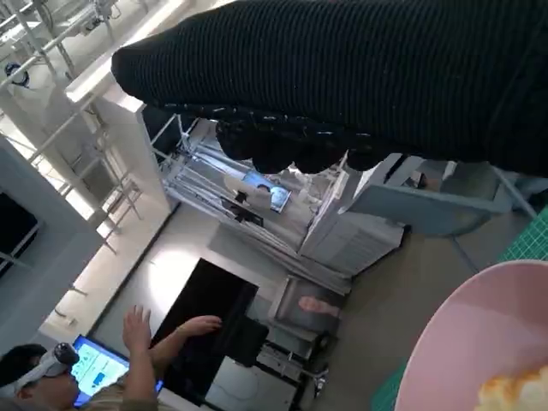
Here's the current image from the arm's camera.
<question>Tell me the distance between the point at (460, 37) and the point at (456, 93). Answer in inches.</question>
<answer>roughly 0.4 in</answer>
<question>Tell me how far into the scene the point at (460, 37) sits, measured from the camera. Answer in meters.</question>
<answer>roughly 0.068 m</answer>
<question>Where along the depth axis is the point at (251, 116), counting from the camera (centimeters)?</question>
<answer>roughly 9.4 cm</answer>
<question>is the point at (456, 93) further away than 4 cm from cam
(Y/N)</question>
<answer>Y</answer>
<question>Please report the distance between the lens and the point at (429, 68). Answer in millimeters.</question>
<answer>roughly 72 mm</answer>
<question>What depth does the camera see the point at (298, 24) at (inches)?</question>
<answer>roughly 3.2 in</answer>
